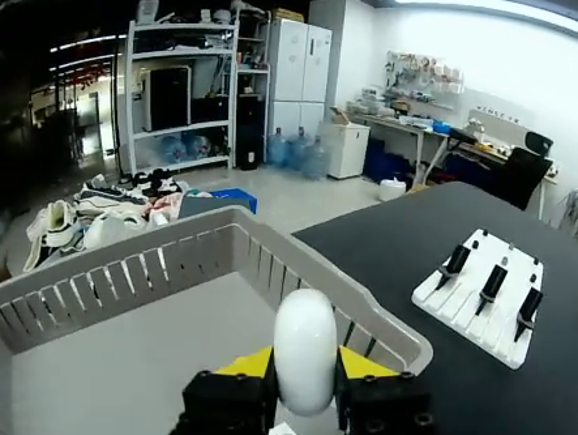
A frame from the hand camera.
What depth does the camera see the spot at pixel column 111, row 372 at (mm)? Approximately 178 mm.
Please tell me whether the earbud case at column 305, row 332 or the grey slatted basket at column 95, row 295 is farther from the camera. The grey slatted basket.
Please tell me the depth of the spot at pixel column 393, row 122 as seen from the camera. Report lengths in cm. Approximately 280.3 cm.
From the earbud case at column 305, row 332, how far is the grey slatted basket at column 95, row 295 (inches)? Approximately 9.7 in.
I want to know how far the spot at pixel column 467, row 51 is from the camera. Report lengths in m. Approximately 2.358 m.
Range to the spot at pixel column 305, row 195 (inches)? Approximately 101.5 in.
